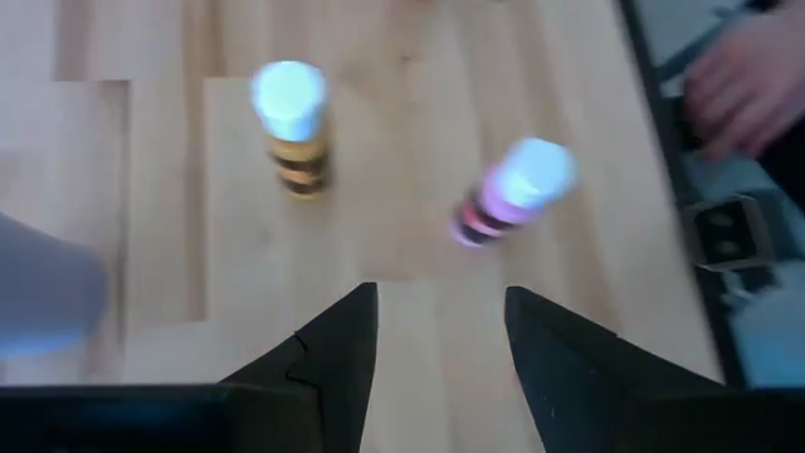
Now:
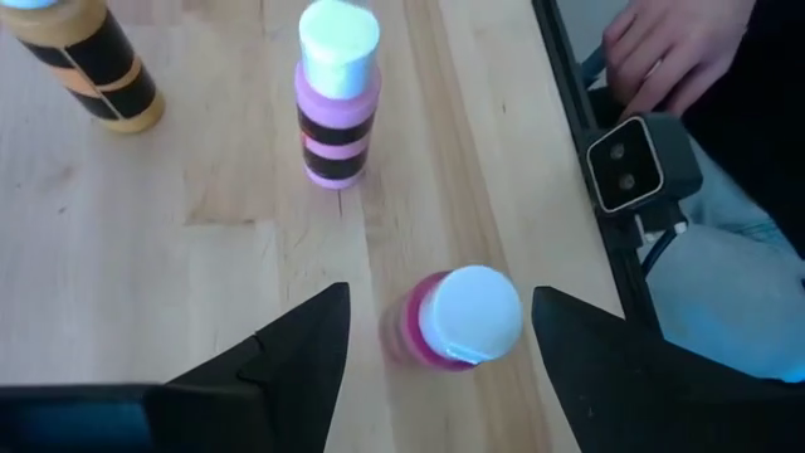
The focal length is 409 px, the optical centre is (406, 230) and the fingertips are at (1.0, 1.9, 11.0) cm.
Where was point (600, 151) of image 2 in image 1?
[702, 217]
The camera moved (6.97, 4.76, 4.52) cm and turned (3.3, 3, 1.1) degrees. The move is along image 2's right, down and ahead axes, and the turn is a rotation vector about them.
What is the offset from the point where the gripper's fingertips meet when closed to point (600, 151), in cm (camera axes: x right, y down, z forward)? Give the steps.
In image 1: (702, 217)
Lens distortion: small
With the camera's turn undone = (702, 217) rotated by (-3.3, -3, -1.1) degrees = (670, 235)
Shift in y = 235 - 151 = 84 px
Pixels from centre = 235 - 230 = 5 px
Depth = (focal length * move down - pixels from centre * move ahead) / shift = (409 * 4.76 - 5 * 4.52) / 84 = (1946.84 - 22.6) / 84 = 1924.24 / 84 = 22.9 cm
Right of the camera = (x - centre x) * depth / focal length = (600 - 406) * 22.9 / 409 = 10.9 cm
Down from the camera = (y - centre y) * depth / focal length = (151 - 230) * 22.9 / 409 = -4.4 cm
From the fingertips = (right, down, depth) - fingertips = (10.9, -4.4, 22.9) - (1.0, 1.9, 11.0) = (9.9, -6.3, 11.9) cm
Between the fingers? no
